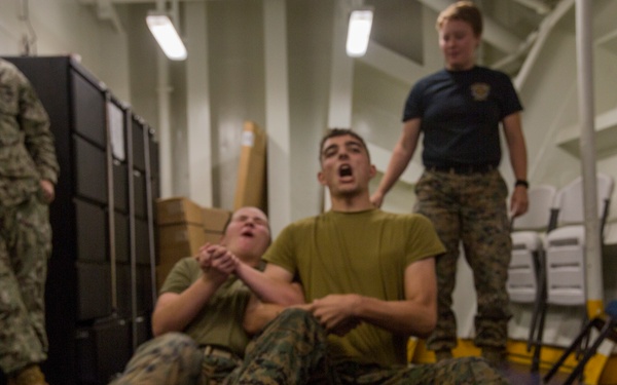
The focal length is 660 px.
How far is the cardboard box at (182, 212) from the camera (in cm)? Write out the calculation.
Edge pixels: (156, 210), (201, 210)
Physical span ≈ 34.8 cm
Apparent span = 201 - 156 = 45 px
Depth = focal length × physical span / apparent span = 660 × 34.8 / 45 = 510.4 cm
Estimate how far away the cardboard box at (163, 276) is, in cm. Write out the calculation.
Edge pixels: (175, 261), (159, 291)
Physical span ≈ 25.9 cm
Apparent span = √((175 - 159)² + (291 - 261)²) = 34 px
Depth = focal length × physical span / apparent span = 660 × 25.9 / 34 = 502.8 cm
